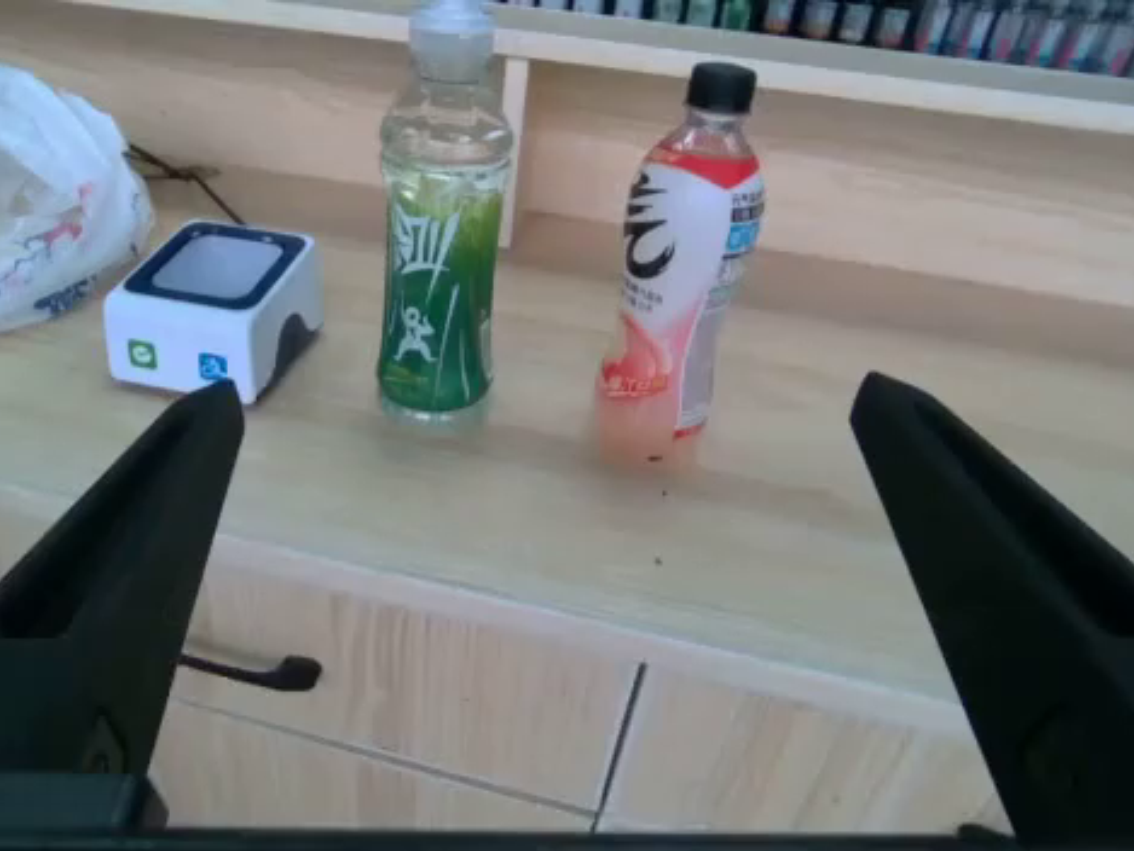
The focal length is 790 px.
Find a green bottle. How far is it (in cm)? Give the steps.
Location: (441, 230)
Edge pixels: (388, 211), (502, 213)
Size in the image = √((502 − 388)² + (213 − 211)²) = 114 px
True size ≈ 5.7 cm
Depth = focal length × true size / size in the image = 790 × 5.7 / 114 = 39.5 cm
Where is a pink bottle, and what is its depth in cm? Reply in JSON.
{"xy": [680, 264], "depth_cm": 37.0}
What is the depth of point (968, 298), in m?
0.672
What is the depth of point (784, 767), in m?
0.400
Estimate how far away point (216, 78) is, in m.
0.787
